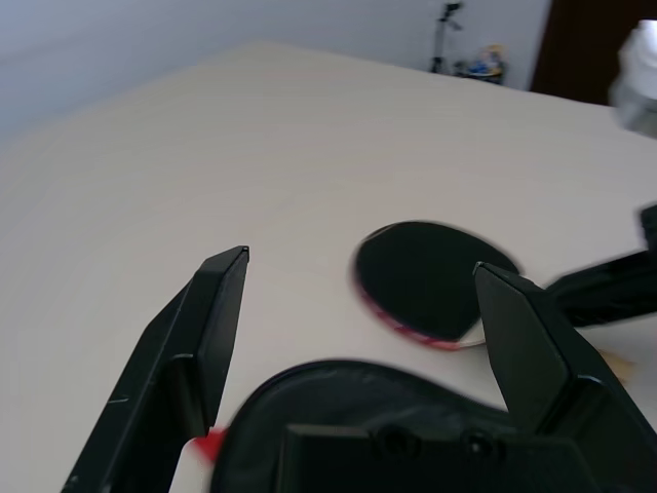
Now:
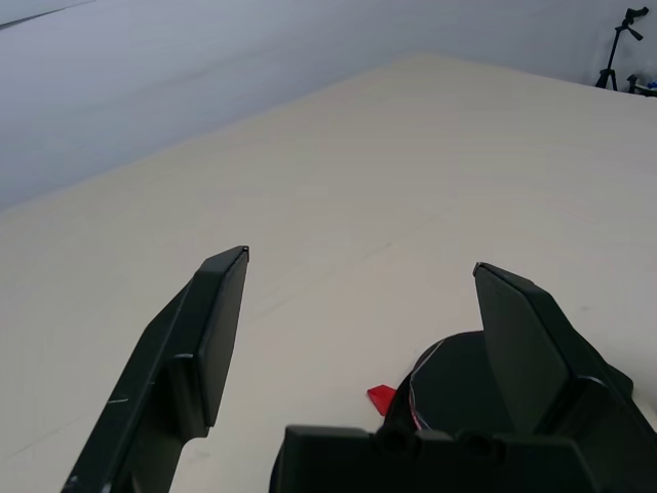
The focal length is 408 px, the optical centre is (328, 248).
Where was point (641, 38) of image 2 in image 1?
[460, 28]
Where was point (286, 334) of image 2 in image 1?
[94, 388]
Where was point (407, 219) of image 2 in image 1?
[242, 221]
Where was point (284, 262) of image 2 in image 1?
[94, 294]
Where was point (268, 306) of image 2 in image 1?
[70, 356]
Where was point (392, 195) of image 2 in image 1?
[225, 196]
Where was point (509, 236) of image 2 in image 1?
[350, 226]
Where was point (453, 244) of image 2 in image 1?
[292, 243]
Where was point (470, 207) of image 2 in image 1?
[309, 200]
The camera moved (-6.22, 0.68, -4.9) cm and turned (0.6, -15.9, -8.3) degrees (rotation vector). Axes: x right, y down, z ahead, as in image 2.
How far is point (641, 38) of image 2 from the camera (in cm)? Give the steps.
Same point in image 1: (460, 28)
Lens distortion: small
Without the rotation = (460, 28) rotated by (-0.6, 15.9, 8.3) degrees = (637, 33)
Disparity in y = 33 − 38 = -5 px, too small to triangulate
Depth by eye ≈ 174.1 cm
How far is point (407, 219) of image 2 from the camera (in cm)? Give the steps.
Same point in image 1: (242, 221)
Lens distortion: small
Without the rotation = (242, 221) rotated by (-0.6, 15.9, 8.3) degrees = (361, 222)
Disparity in x = 361 − 407 = -46 px
Pixels from centre = 361 − 328 = 33 px
Depth = (focal length × move right − pixels from centre × move ahead) / disparity = (408 × (-6.22) − 33 × (-4.9)) / (-46) = (-2537.76 − (-161.7)) / (-46) = -2376.06 / (-46) = 51.7 cm
